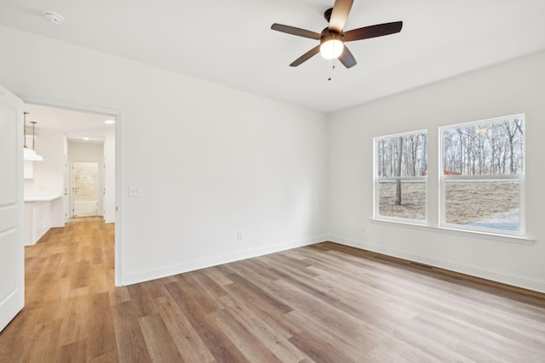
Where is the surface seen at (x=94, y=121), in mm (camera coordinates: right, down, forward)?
(-4408, -1473, 5906)

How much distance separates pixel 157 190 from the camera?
126 inches

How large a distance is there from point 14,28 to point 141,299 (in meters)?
3.06

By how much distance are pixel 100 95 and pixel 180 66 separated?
103 cm

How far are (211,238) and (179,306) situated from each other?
1280 mm

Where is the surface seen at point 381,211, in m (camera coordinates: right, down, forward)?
(2.04, 0.56, 4.45)

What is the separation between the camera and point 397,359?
1.73 meters

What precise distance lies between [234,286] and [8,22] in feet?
11.7

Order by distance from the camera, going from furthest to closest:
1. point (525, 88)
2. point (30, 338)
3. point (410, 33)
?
point (525, 88) → point (410, 33) → point (30, 338)

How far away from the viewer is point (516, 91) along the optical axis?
297 centimetres

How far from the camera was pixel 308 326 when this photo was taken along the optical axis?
213cm

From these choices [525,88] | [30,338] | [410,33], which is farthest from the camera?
[525,88]

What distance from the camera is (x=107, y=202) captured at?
25.4 ft

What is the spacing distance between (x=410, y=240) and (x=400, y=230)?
0.20 m

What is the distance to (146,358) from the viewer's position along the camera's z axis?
173 cm

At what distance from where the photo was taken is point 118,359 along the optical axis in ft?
5.63

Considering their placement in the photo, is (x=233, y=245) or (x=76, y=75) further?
(x=233, y=245)

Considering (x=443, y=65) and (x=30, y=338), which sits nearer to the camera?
(x=30, y=338)

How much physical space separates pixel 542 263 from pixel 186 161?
4.61 m

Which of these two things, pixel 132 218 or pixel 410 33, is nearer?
pixel 410 33

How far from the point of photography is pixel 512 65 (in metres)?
2.99

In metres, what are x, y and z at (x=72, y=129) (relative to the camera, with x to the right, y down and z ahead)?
(-5.60, -1.46, 6.70)

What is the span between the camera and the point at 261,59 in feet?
9.77
